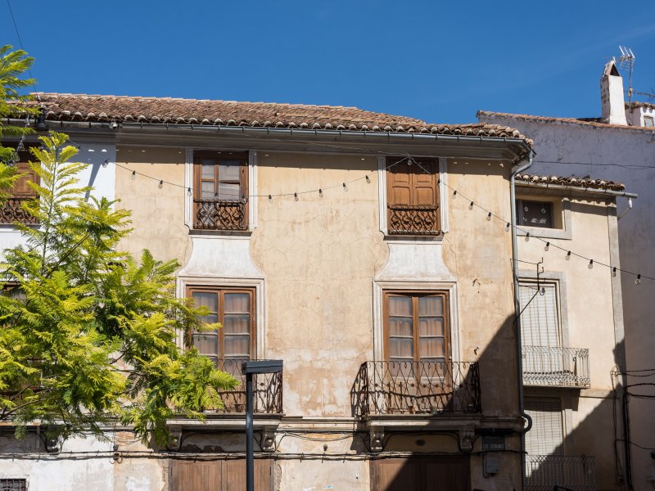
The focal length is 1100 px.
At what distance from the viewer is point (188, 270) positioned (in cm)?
1974

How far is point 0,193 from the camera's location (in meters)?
14.5

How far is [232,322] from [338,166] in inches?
142

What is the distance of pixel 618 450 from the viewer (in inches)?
919

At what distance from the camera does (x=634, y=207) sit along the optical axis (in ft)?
84.3

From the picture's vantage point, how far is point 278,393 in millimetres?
19320

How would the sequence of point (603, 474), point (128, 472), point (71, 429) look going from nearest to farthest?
point (71, 429) < point (128, 472) < point (603, 474)

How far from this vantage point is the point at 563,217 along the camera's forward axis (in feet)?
78.1

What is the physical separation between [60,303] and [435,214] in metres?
8.92

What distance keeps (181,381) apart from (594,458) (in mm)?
11078

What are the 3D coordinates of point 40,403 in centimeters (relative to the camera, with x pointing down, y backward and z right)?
(207, -1444, -377)

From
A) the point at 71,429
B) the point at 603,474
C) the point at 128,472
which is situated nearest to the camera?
the point at 71,429

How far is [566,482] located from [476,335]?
13.8 ft

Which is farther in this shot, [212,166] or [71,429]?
[212,166]

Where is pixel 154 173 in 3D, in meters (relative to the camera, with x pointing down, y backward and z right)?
(-1.32, -20.12, -3.17)

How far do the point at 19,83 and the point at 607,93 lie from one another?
1827 cm

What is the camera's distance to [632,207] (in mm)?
25700

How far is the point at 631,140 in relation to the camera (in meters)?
26.2

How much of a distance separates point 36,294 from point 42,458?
17.8 feet

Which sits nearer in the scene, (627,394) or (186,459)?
(186,459)

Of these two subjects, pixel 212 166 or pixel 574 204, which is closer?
pixel 212 166

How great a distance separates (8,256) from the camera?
15.0m

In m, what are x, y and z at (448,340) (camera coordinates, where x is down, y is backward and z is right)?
(1.74, -20.32, 2.22)
